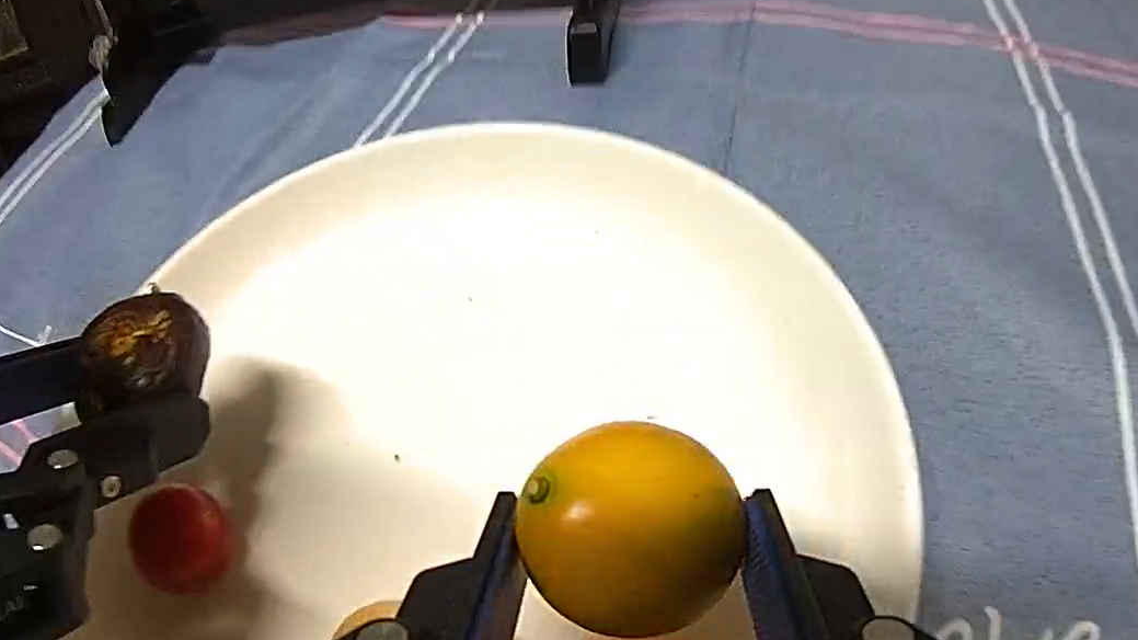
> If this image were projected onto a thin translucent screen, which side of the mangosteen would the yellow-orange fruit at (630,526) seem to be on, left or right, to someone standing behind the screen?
Left
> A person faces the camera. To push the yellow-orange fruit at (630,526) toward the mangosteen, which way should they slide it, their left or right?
Right
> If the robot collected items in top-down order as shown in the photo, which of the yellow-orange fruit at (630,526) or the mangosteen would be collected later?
The yellow-orange fruit
